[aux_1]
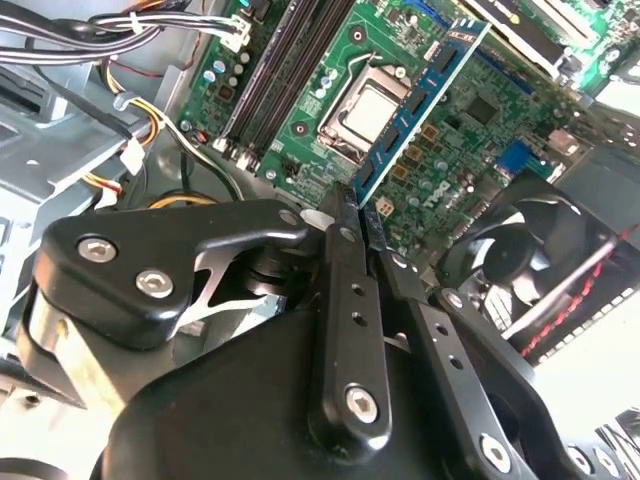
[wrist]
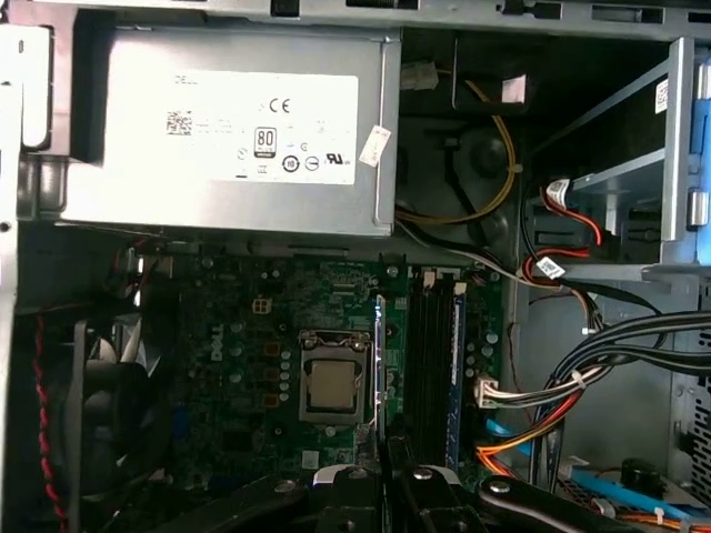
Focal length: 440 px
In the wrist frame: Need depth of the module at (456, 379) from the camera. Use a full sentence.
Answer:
The module at (456, 379) sits 29.0cm from the camera.
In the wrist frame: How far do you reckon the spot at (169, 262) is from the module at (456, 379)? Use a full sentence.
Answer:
The real-world distance between the spot at (169, 262) and the module at (456, 379) is approximately 20.3cm.
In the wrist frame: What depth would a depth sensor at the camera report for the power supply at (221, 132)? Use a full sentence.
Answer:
The camera is separated from the power supply at (221, 132) by 17.1cm.
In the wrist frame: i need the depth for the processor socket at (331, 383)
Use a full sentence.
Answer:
The distance from the camera to the processor socket at (331, 383) is 30.8cm.
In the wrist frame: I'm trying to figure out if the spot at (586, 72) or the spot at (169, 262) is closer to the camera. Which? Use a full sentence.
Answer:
The nearer to the camera, of the spot at (586, 72) and the spot at (169, 262), is the spot at (586, 72).
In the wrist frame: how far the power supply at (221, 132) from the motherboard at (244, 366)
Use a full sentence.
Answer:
Measured in 3D, the distance from the power supply at (221, 132) to the motherboard at (244, 366) is 18.9cm.
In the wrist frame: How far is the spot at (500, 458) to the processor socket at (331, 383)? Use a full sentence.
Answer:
The segment joining the spot at (500, 458) and the processor socket at (331, 383) has a length of 12.5cm.
